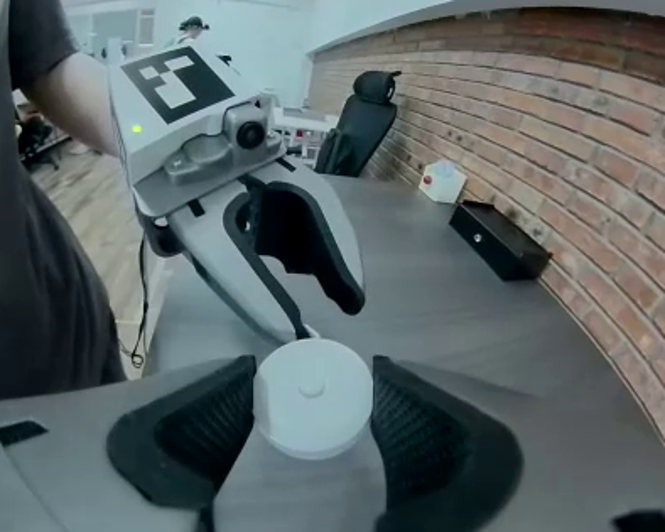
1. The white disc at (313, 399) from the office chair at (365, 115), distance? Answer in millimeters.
Around 1265 mm.
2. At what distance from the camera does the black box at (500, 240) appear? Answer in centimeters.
The depth is 54.0 cm.
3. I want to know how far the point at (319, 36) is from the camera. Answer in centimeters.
It's roughly 226.7 cm from the lens.
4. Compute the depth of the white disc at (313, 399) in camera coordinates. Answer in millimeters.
About 97 mm from the camera.
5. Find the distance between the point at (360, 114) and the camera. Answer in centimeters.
Around 112.8 cm.
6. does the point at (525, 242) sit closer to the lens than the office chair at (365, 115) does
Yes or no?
yes
